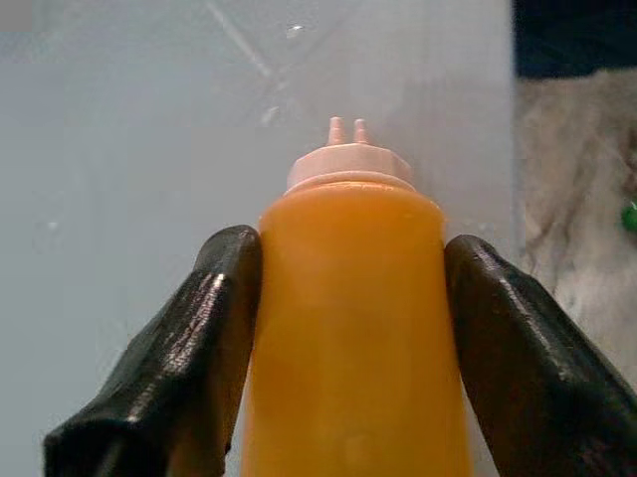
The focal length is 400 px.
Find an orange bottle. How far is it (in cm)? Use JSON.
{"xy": [354, 385], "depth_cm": 7.6}
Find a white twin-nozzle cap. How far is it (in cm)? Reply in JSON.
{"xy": [339, 161], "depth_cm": 10.2}
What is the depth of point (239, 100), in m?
0.18
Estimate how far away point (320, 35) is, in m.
0.18
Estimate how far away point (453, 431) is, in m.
0.08
